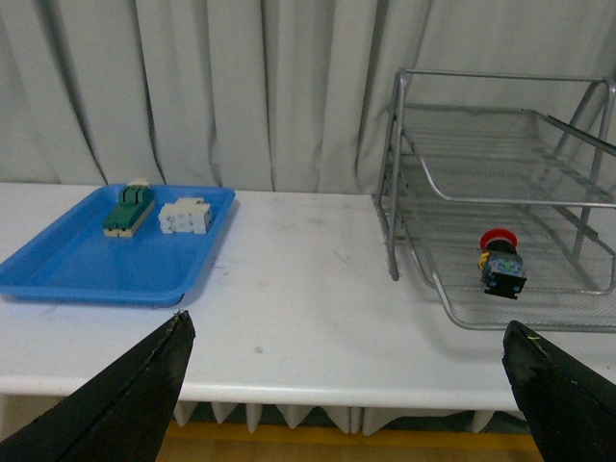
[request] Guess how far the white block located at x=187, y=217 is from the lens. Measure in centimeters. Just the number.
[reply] 61.8
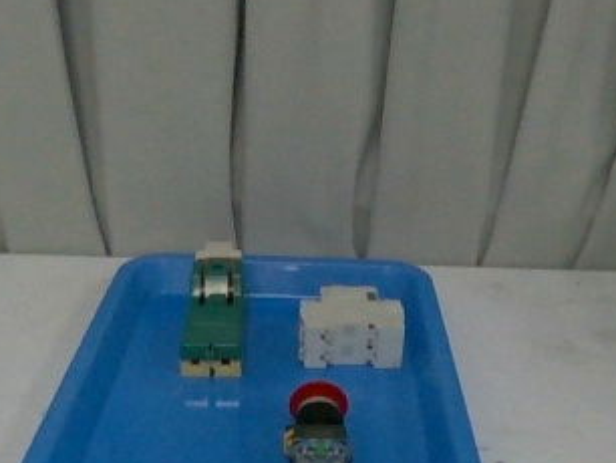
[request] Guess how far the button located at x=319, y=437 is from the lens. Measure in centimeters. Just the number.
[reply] 46.6
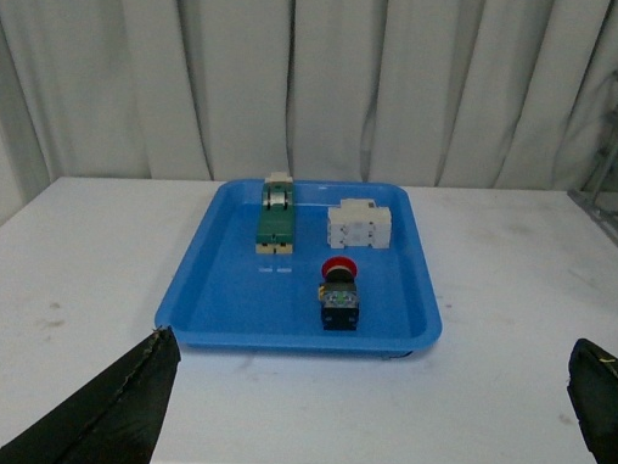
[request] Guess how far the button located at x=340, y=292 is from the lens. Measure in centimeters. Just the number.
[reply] 47.5
